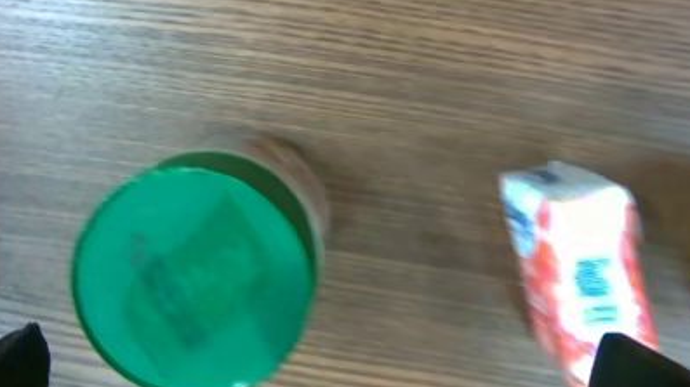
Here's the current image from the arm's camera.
if the hand moves 2 centimeters straight ahead, does it still fall short of the green-lidded round container @ column 199, row 249 Yes.
Test item: indicate whether the green-lidded round container @ column 199, row 249 is located left or right of the gripper. Left.
